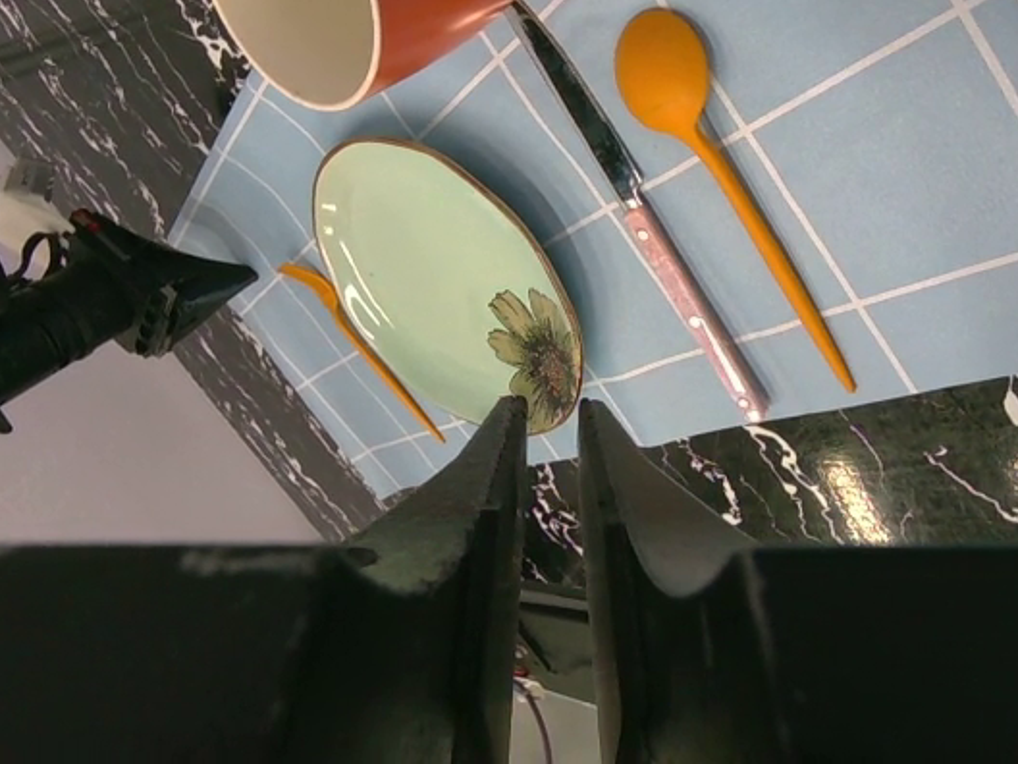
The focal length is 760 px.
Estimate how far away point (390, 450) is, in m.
0.654
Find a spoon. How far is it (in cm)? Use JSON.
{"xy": [660, 51], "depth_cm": 27.4}
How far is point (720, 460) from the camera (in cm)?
40.4
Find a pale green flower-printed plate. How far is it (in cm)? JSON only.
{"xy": [450, 290], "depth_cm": 44.6}
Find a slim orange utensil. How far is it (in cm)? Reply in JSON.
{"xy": [305, 272], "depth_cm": 55.0}
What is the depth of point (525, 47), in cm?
32.0
